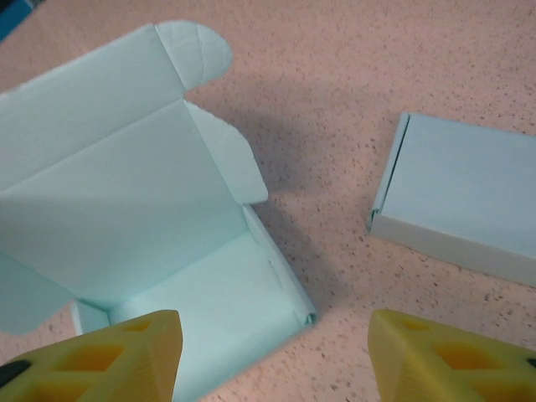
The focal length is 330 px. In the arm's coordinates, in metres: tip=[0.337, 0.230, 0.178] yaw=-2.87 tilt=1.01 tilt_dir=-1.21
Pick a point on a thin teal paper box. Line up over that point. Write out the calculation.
Thin teal paper box: pixel (129, 188)
Where the gripper would land: (307, 370)
Offset right in the image ~ -0.099 m
Offset up in the image ~ 0.096 m
Image right, in the arm's axes = (cos(yaw), sin(yaw)) = (cos(-2.87), sin(-2.87)) = (-0.963, -0.268)
Image up, in the arm's axes = (-sin(yaw), cos(yaw)) = (0.268, -0.963)
Move = offset right * image right + offset up * image up = -0.099 * (-0.963, -0.268) + 0.096 * (0.268, -0.963) = (0.121, -0.066) m
Target = tip + move = (0.337, 0.230) + (0.121, -0.066) = (0.458, 0.164) m
Length of the move = sqrt(0.121**2 + (-0.066)**2) = 0.138 m
Lined up already (within 0.02 m)? 0.138 >= 0.02, so no
